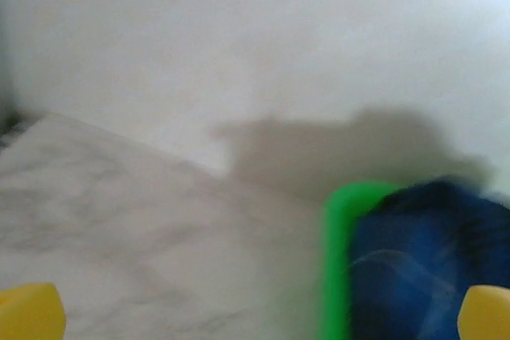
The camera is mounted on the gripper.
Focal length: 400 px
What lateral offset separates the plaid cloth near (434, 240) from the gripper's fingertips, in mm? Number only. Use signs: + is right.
132

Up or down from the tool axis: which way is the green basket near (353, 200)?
down

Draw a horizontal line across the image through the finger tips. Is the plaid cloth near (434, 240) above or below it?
above

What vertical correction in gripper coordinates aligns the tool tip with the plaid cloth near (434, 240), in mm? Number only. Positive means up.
-115

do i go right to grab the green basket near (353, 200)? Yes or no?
yes

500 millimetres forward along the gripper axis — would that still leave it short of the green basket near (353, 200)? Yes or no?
no

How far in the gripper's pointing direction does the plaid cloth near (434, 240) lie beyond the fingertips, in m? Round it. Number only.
0.18

